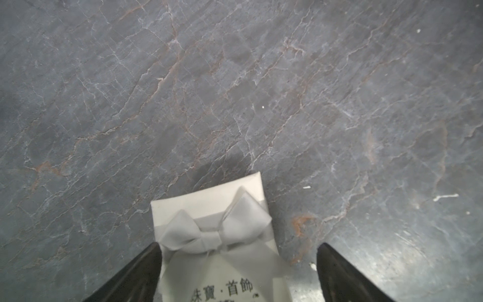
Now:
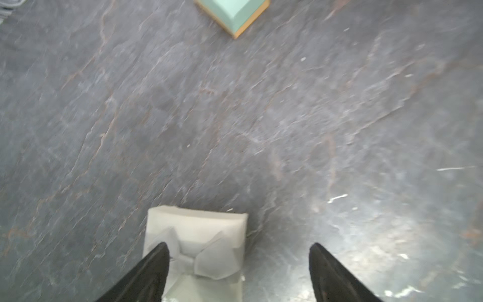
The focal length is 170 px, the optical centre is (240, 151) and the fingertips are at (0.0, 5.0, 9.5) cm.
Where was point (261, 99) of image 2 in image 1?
[360, 68]
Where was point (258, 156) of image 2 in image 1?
[350, 133]
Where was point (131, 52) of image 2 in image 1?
out of view
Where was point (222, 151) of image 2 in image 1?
[304, 119]
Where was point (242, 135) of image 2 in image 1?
[332, 106]
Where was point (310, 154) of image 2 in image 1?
[415, 141]
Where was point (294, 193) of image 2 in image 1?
[390, 182]
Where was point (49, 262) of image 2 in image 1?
[82, 208]
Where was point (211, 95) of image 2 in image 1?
[298, 55]
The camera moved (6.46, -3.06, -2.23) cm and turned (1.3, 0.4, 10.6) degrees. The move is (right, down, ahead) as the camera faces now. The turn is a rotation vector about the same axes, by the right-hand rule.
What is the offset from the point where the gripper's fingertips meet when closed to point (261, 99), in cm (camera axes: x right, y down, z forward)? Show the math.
Same point in image 1: (360, 68)
Lens distortion: small
Without the rotation = (360, 68) rotated by (-1.3, -0.4, -10.6) degrees = (340, 53)
Parallax in x = 340 - 261 = 79 px
Pixels from centre = 340 - 240 = 100 px
Depth = (focal length × move right - pixels from centre × move ahead) / parallax = (170 × 6.46 - 100 × (-2.23)) / 79 = (1098.2 - (-223)) / 79 = 1321.2 / 79 = 16.7 cm
Right of the camera ≈ 2.1 cm
Down from the camera ≈ -4.8 cm
From the fingertips = (right, down, depth) - fingertips = (2.1, -4.8, 16.7) - (0.0, 5.0, 9.5) = (2.1, -9.8, 7.2) cm
If I closed now, would that point be between the fingertips? no
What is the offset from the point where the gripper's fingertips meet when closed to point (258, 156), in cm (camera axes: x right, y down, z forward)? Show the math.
Same point in image 1: (350, 133)
Lens distortion: small
Without the rotation = (350, 133) rotated by (-1.3, -0.4, -10.6) degrees = (343, 117)
Parallax in x = 343 - 258 = 85 px
Pixels from centre = 343 - 240 = 103 px
Depth = (focal length × move right - pixels from centre × move ahead) / parallax = (170 × 6.46 - 103 × (-2.23)) / 85 = (1098.2 - (-229.69)) / 85 = 1327.89 / 85 = 15.6 cm
Right of the camera = (x - centre x) × depth / focal length = (258 - 240) × 15.6 / 170 = 1.7 cm
Down from the camera = (y - centre y) × depth / focal length = (156 - 151) × 15.6 / 170 = 0.5 cm
From the fingertips = (right, down, depth) - fingertips = (1.7, 0.5, 15.6) - (0.0, 5.0, 9.5) = (1.7, -4.5, 6.1) cm
If I closed now, would that point be between the fingertips? no
